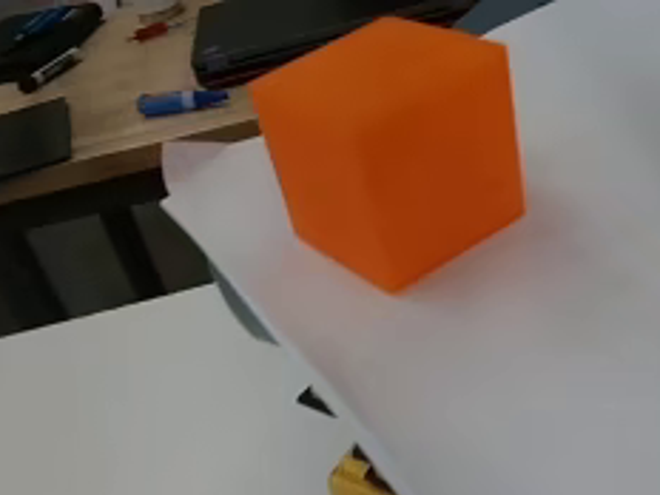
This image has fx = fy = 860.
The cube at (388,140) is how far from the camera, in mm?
167 mm
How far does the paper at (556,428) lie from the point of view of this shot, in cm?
15.0 cm
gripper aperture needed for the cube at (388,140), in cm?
5.4 cm
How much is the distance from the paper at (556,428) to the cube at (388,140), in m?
0.063 m
